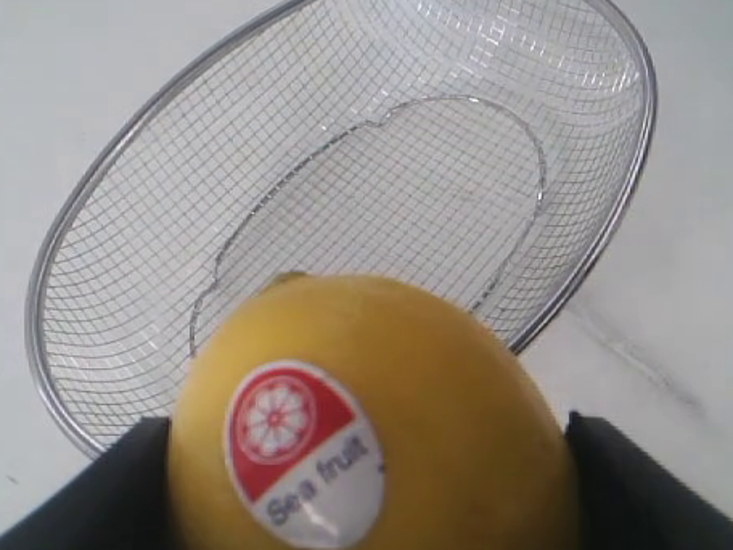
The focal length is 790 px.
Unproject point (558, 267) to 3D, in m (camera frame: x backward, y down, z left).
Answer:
(-0.361, -0.003, -0.087)

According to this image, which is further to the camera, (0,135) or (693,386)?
(0,135)

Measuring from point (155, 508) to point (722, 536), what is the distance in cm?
6.6

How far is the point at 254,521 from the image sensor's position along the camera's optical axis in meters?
0.092

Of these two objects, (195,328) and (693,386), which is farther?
(195,328)

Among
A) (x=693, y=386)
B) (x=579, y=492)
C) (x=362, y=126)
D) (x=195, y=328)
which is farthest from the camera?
(x=362, y=126)

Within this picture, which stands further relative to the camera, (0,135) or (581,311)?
(0,135)

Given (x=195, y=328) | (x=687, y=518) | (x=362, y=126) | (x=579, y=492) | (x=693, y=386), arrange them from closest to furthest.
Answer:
1. (x=687, y=518)
2. (x=579, y=492)
3. (x=693, y=386)
4. (x=195, y=328)
5. (x=362, y=126)

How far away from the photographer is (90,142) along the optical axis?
1.544 ft

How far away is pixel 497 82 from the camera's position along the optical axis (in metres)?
0.432

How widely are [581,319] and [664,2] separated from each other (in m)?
0.223

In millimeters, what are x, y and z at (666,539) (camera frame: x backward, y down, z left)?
(-85, 28, -32)

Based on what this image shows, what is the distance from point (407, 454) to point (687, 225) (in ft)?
1.060

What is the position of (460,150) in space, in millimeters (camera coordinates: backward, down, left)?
(-421, -66, -50)

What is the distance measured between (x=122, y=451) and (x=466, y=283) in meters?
0.283

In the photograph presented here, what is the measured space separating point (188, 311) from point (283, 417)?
0.304 m

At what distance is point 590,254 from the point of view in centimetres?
29.6

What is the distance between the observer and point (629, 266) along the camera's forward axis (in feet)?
1.207

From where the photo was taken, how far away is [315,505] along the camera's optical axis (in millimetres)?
89

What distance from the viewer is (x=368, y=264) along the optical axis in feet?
1.269

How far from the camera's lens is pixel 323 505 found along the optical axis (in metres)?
0.089

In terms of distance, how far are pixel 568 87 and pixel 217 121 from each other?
0.186m

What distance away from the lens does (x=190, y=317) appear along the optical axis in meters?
0.385
